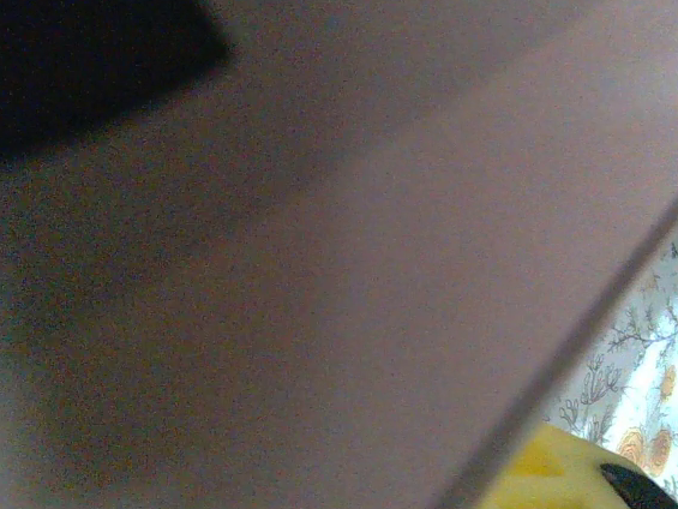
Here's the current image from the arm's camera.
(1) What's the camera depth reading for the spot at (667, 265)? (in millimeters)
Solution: Approximately 238 mm.
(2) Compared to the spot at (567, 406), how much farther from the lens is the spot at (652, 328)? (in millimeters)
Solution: Approximately 43 mm.
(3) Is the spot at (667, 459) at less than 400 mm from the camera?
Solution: Yes.
